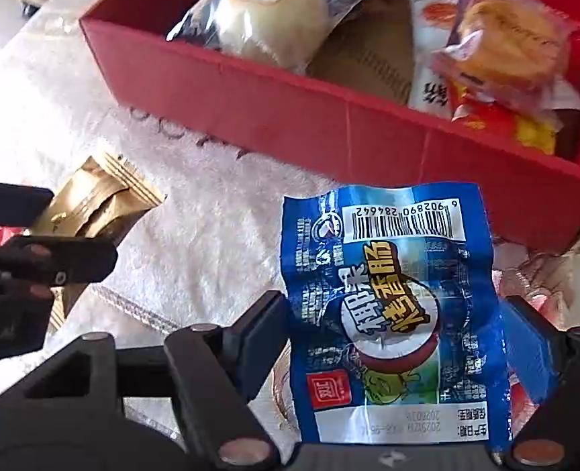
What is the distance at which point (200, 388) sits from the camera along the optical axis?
0.259ft

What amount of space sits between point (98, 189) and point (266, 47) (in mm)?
101

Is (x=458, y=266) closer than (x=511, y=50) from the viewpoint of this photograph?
Yes

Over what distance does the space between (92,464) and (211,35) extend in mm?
216

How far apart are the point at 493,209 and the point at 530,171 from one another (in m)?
0.035

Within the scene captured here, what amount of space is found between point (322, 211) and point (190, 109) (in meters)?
0.141

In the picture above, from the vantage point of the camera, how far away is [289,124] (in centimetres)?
23.0

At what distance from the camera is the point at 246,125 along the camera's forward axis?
0.250m

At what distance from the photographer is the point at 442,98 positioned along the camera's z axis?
0.829ft

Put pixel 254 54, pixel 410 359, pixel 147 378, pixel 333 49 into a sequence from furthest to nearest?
1. pixel 333 49
2. pixel 254 54
3. pixel 410 359
4. pixel 147 378

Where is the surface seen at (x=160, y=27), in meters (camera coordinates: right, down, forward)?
(-0.090, -0.132, 0.300)

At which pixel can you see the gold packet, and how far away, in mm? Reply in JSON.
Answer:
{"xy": [105, 198], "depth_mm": 197}

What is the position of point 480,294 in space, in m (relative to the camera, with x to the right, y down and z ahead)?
(0.054, 0.018, 0.136)

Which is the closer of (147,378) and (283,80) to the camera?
(147,378)

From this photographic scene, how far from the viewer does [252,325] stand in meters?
0.116

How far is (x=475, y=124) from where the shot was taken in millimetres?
218

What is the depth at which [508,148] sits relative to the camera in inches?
6.79

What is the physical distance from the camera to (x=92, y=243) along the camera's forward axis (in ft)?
0.585
